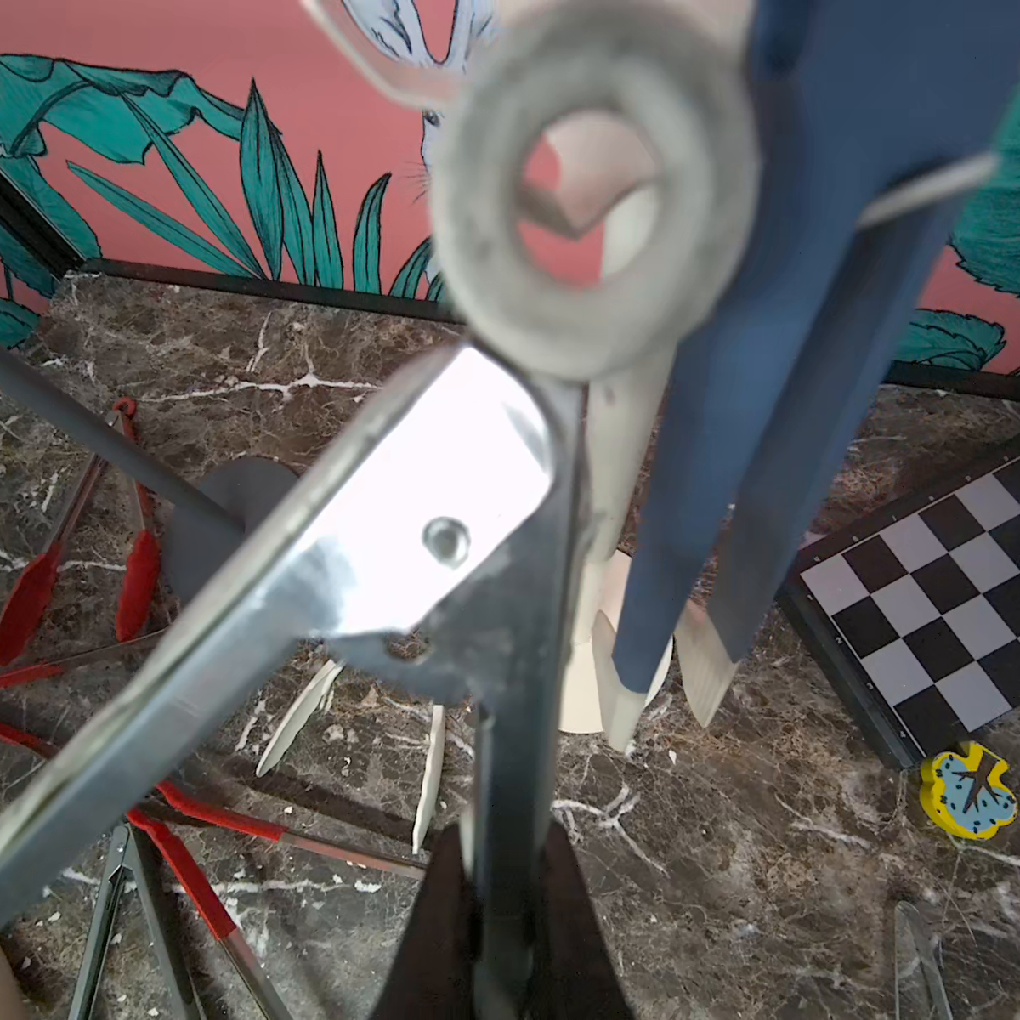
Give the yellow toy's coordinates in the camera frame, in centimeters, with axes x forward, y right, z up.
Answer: (36.4, 30.4, -16.5)
